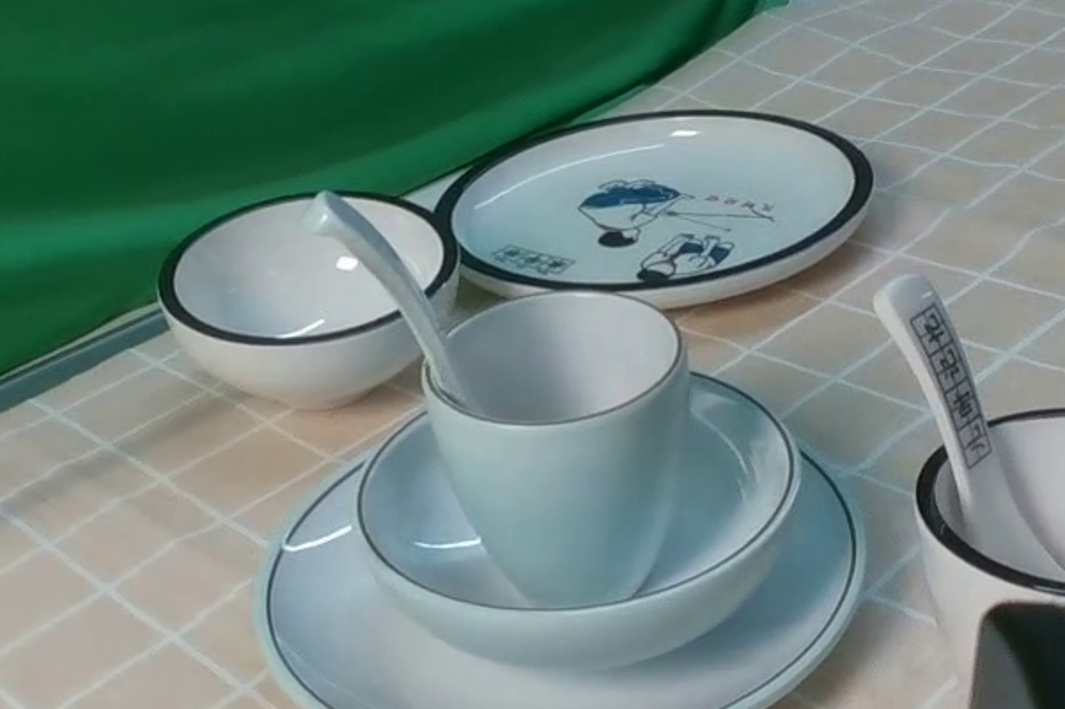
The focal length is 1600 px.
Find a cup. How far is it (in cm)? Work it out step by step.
Pixel: (569, 355)
Opposite edges: (438, 449), (681, 449)
Size in the image = 681 - 438 = 243 px
Real size: about 6.6 cm
Distance from the camera = focal length * real size / size in the image = 1600 * 6.6 / 243 = 43.5 cm
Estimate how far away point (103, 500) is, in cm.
57.6
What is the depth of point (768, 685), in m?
0.413
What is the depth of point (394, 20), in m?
0.775
